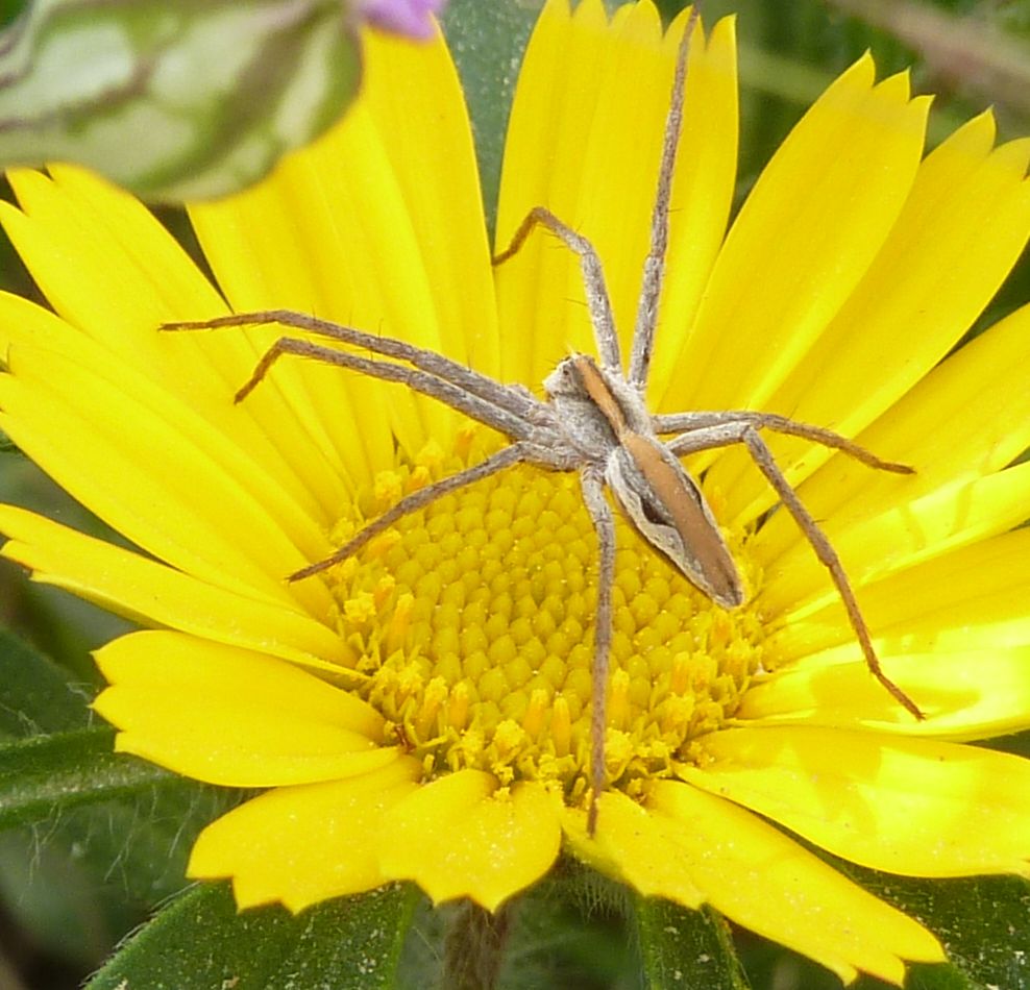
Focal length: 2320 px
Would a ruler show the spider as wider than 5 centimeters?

No.

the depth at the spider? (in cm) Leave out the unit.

10.1

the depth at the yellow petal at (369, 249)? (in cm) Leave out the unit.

10.1

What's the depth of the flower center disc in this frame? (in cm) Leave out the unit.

9.5

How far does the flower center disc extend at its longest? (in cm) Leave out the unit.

1.8

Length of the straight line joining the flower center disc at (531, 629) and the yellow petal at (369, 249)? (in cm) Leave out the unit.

1.9

